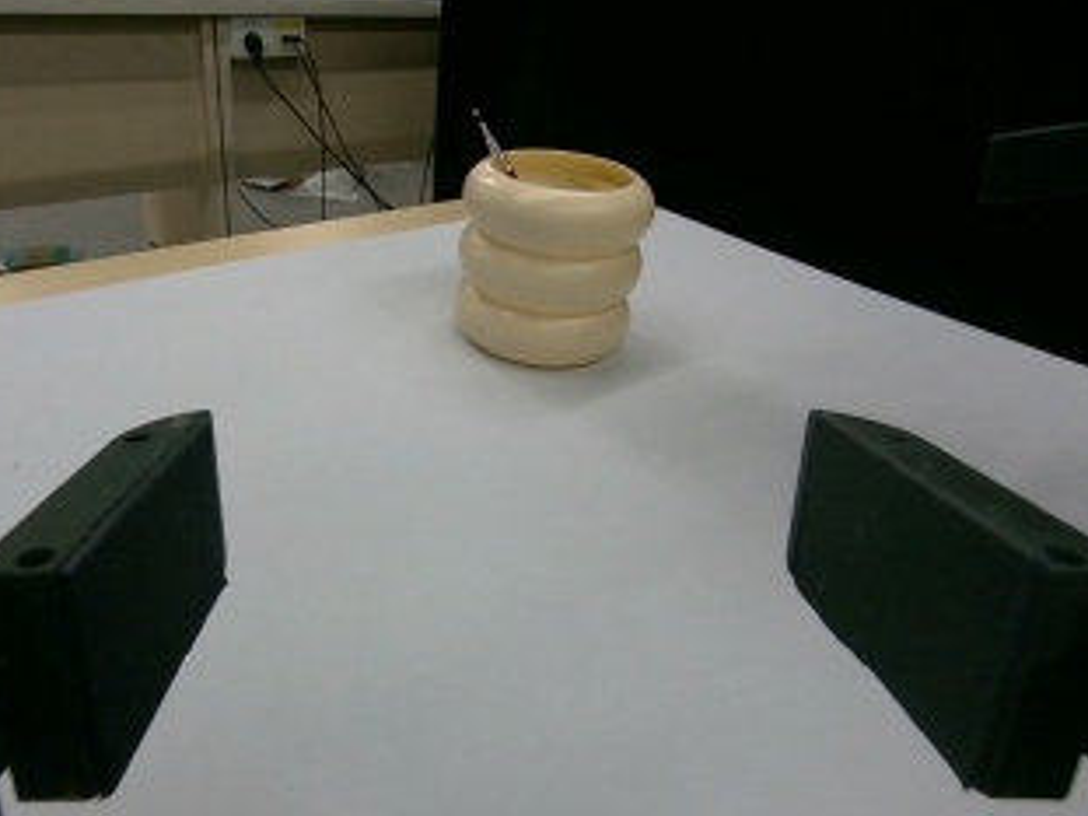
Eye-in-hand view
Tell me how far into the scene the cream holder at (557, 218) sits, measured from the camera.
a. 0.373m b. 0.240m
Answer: a
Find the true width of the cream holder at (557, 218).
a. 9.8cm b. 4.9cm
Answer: a
